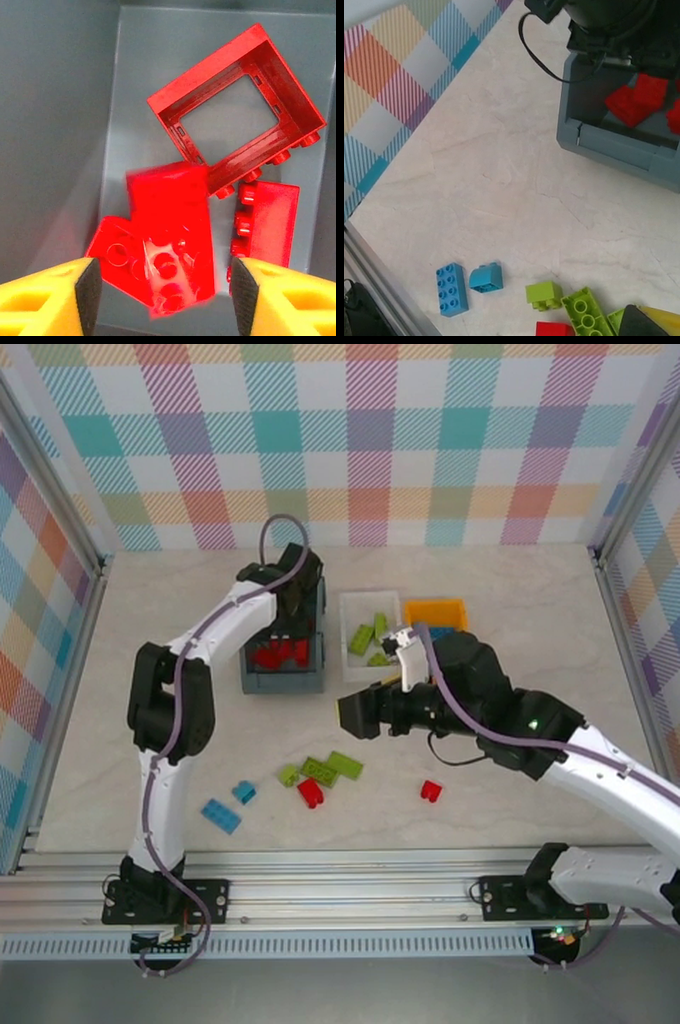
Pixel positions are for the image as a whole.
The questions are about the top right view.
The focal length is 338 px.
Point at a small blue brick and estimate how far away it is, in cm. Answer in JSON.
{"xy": [487, 278], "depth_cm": 40.6}
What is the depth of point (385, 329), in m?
0.480
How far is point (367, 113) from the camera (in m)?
0.677
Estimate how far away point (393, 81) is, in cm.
68.6
